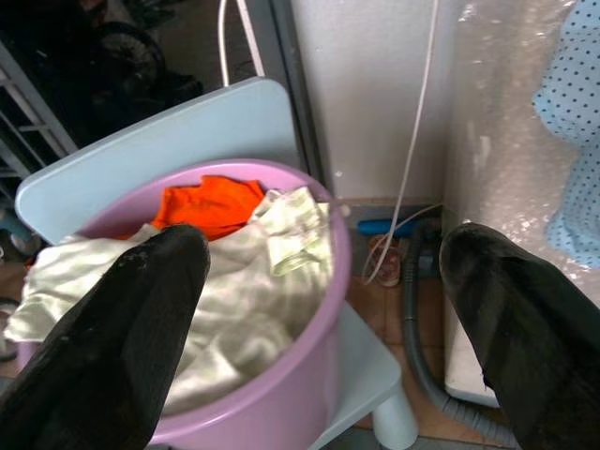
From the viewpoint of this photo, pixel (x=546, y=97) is 31.3 cm away.
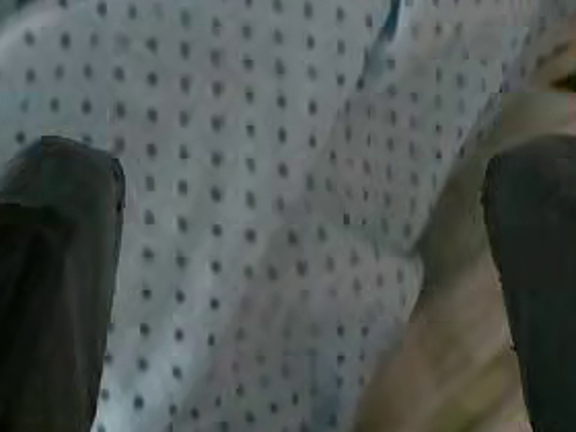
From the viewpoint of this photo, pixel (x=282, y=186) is 16.0 cm away.
